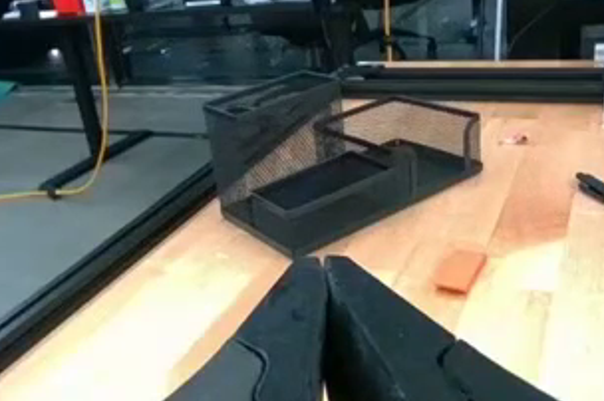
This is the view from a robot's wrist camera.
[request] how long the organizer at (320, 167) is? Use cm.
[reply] It's 22.5 centimetres long.
